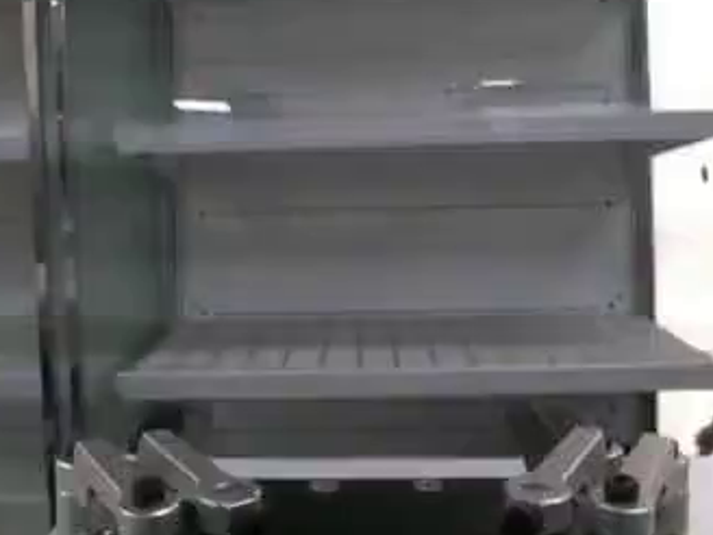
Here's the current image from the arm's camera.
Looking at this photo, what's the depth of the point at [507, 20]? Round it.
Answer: Approx. 140 centimetres
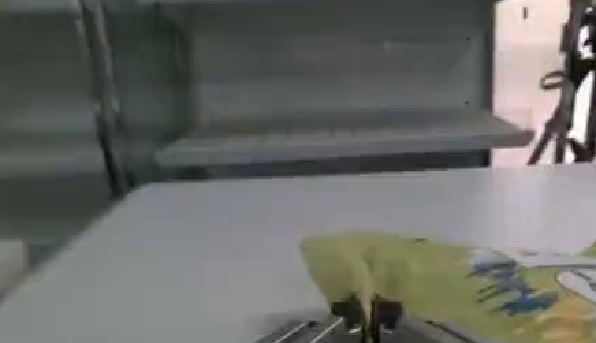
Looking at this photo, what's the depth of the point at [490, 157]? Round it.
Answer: Approx. 137 centimetres
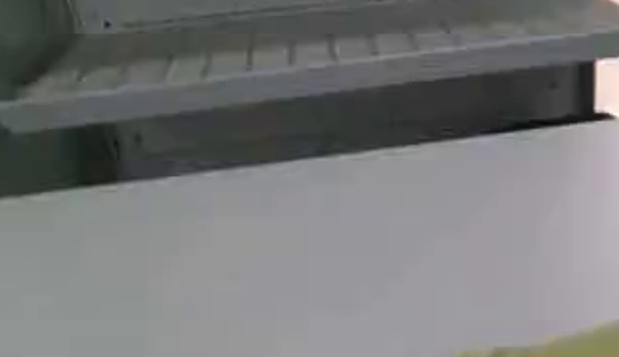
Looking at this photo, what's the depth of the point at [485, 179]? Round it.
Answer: Approx. 37 centimetres
